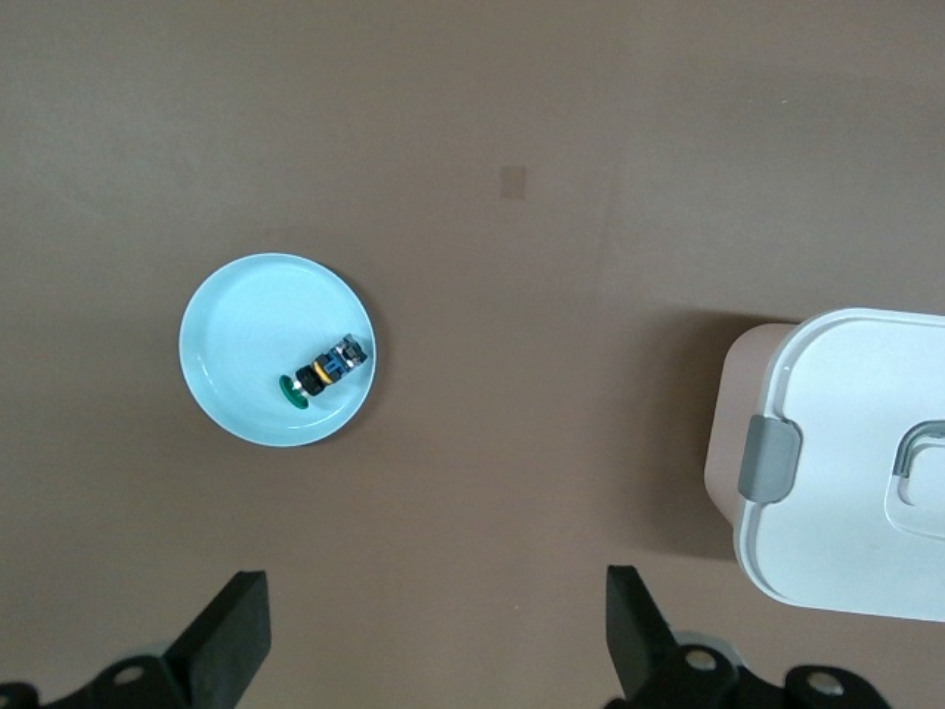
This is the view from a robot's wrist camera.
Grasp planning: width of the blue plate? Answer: 18.6cm
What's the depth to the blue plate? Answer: 54.8cm
